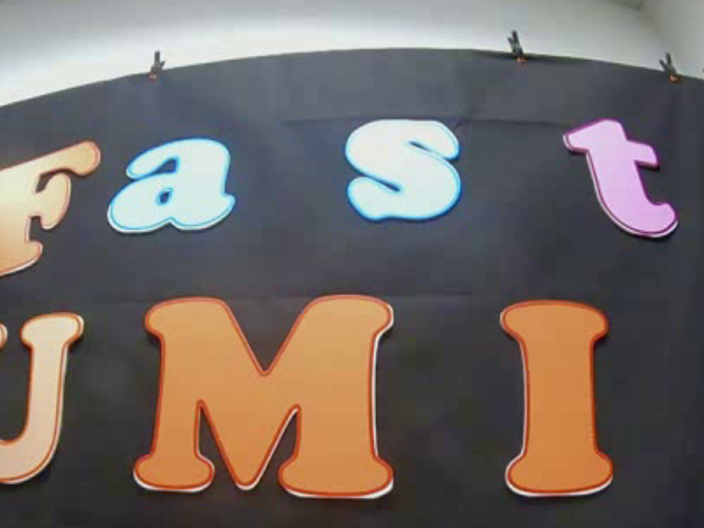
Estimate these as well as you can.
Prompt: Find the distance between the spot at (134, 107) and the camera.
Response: 1.218 m

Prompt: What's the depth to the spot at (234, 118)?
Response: 1.150 m

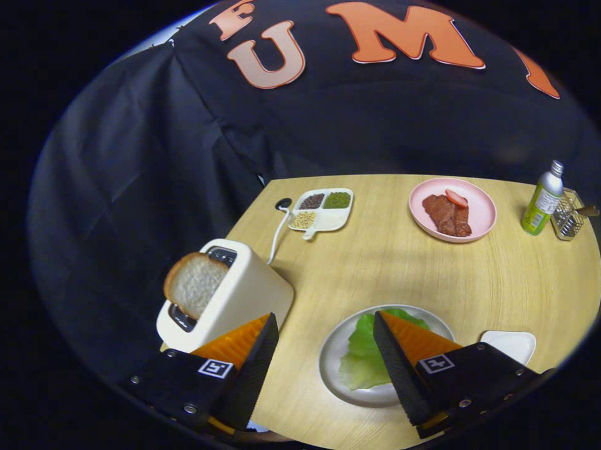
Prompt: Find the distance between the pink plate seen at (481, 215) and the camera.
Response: 0.323 m

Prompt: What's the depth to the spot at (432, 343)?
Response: 0.076 m

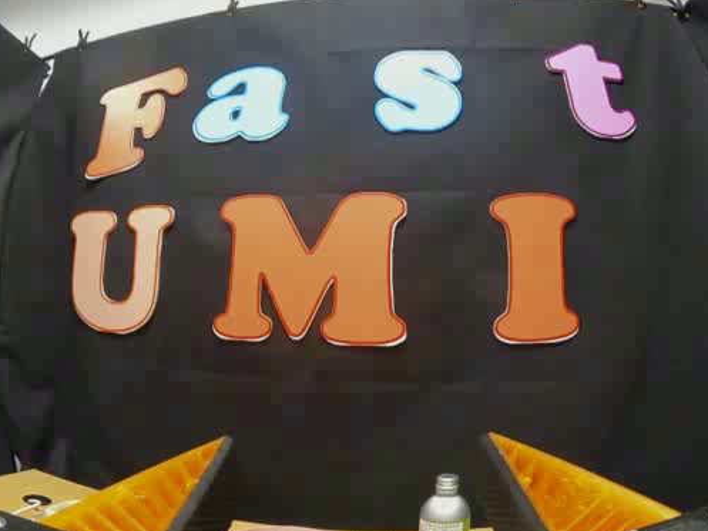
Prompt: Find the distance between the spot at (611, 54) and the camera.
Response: 0.963 m

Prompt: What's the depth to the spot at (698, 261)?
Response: 0.784 m

